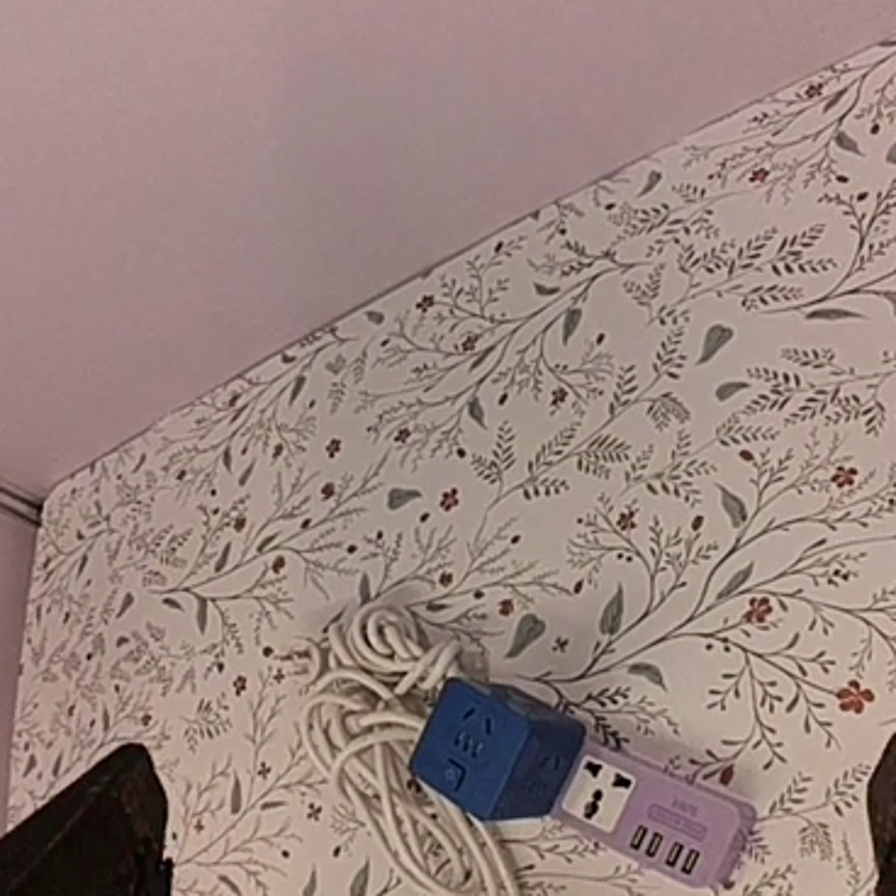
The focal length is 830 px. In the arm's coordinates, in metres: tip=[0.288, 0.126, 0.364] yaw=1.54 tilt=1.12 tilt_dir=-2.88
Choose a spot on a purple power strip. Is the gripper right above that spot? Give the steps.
Purple power strip: at (685, 831)
Going straight down, the gripper lands at: (889, 817)
Gap right in the picture ≈ -0.098 m
Gap up in the picture ≈ 0.008 m
Picture right, in the arm's axes = (cos(yaw), sin(yaw)) = (cos(1.54), sin(1.54)) = (0.031, 1.000)
Picture up, in the arm's axes = (-sin(yaw), cos(yaw)) = (-1.000, 0.031)
Move = gap right × picture right + gap up × picture up = -0.098 × (0.031, 1.000) + 0.008 × (-1.000, 0.031) = (-0.011, -0.098) m
New position = tip + move = (0.288, 0.126) + (-0.011, -0.098) = (0.277, 0.028) m
Length of the move = √((-0.011)² + (-0.098)²) = 0.099 m
Lined up (within 0.02 m)? 0.099 ≥ 0.02, so no
